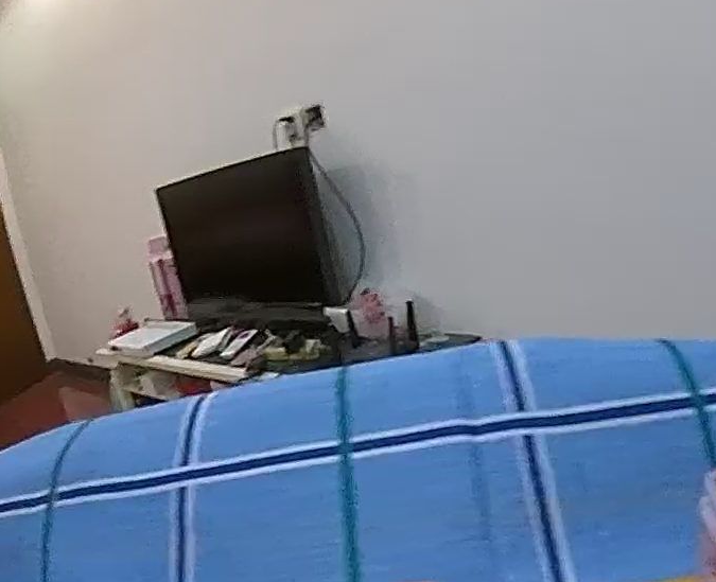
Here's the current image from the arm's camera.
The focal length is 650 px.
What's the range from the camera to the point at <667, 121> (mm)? Its depth is about 1144 millimeters.
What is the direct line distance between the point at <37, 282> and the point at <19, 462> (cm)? About 408.2 centimeters, straight-line.
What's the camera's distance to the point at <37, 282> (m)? 3.927 meters or so.
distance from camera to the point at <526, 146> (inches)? 54.3 inches from the camera.
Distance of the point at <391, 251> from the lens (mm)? The point at <391, 251> sits about 1734 millimeters away.
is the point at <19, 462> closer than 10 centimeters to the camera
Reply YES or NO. NO.
